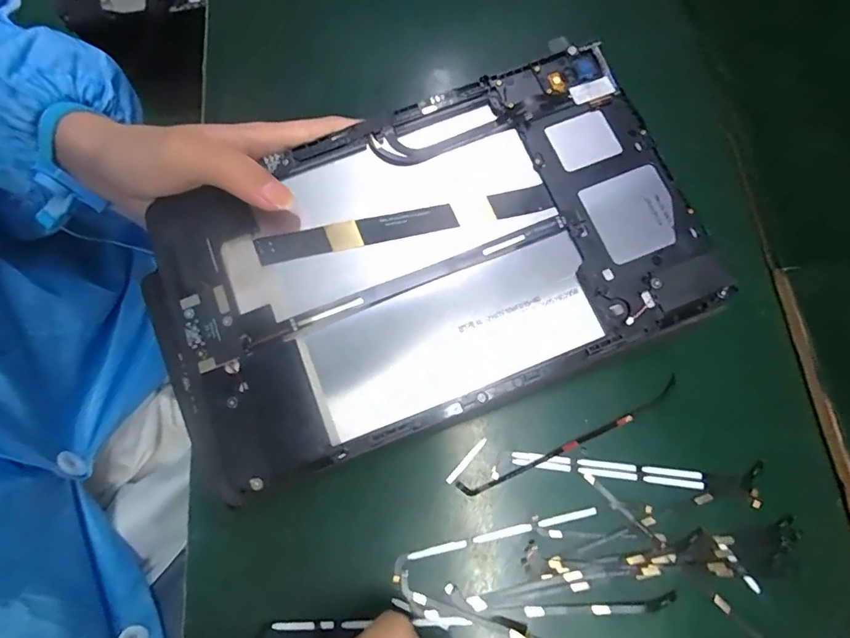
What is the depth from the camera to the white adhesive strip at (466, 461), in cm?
26.4
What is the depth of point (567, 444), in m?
0.264
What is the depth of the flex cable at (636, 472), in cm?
26.2
